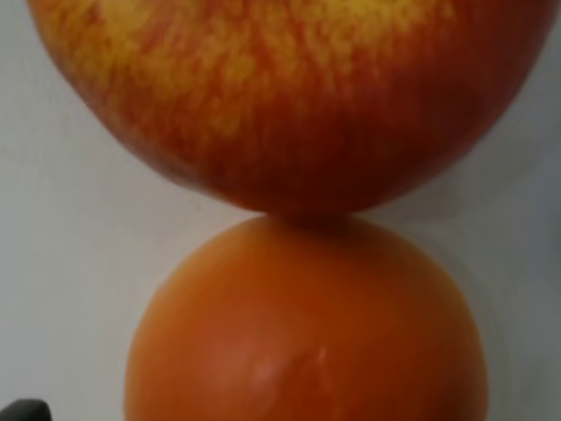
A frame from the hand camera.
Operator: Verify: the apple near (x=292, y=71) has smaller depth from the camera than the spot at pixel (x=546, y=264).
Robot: yep
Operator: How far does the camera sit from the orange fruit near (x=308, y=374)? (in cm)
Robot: 10.1 cm
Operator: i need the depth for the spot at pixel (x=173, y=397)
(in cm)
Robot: 10.8 cm
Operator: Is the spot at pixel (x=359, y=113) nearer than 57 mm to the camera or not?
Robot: nope
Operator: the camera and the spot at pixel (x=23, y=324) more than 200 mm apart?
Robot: nope
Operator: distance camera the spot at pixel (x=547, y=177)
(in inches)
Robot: 5.8 in
